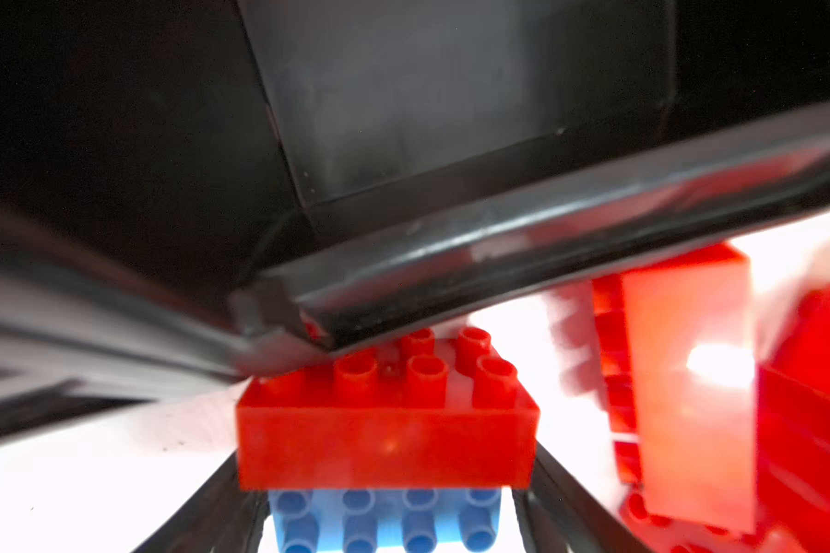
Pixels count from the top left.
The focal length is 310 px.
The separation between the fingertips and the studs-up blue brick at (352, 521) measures 2.1 centimetres.
